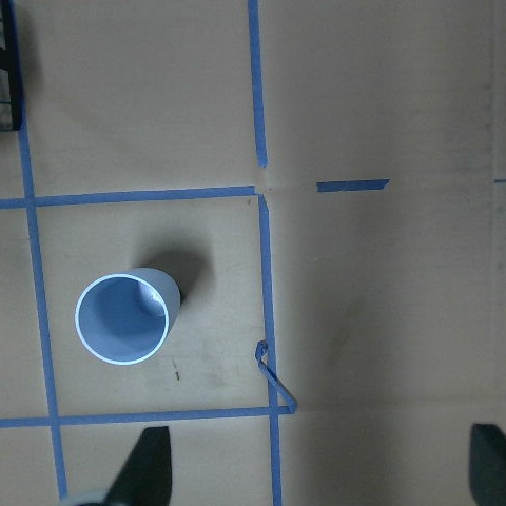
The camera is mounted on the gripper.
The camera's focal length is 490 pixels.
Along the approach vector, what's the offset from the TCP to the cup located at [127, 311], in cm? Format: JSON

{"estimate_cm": 33.2}

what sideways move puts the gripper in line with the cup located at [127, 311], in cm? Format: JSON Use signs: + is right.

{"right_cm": -17.3}

